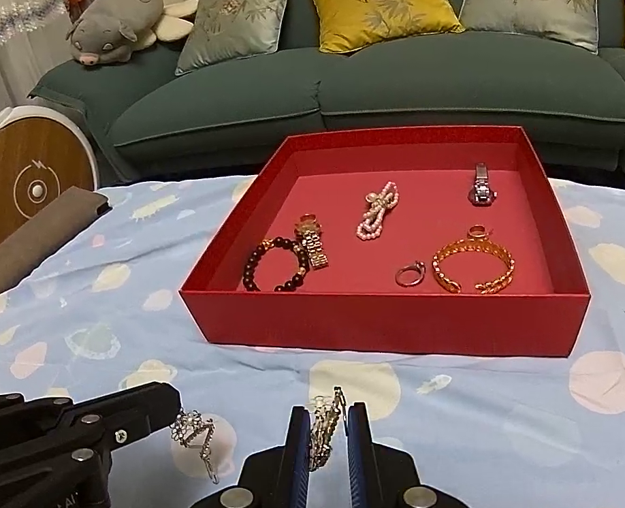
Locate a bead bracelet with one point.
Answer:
[274,270]

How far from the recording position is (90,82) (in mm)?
1165

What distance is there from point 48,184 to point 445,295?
1232 mm

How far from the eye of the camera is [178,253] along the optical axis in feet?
1.28

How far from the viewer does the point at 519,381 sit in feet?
0.67

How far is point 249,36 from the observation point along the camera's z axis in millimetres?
1230

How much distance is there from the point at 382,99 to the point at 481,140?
540 mm

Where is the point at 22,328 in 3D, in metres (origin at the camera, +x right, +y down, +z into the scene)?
(-0.305, 0.067, 0.358)

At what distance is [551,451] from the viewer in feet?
0.55

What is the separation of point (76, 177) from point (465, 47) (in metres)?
1.17

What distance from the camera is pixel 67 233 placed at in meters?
0.50

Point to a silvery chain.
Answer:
(196, 439)

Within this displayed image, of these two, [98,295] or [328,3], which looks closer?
[98,295]

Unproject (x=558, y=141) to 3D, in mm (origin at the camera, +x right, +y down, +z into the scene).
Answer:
(523, -259, 773)

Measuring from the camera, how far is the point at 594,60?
74.7 centimetres

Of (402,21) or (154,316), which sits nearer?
(154,316)

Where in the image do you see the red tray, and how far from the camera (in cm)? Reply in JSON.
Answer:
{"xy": [389, 330], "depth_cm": 22.9}

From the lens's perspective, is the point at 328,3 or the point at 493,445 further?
the point at 328,3

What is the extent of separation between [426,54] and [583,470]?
0.96m

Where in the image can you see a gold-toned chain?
(325,422)

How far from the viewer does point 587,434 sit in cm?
16.8
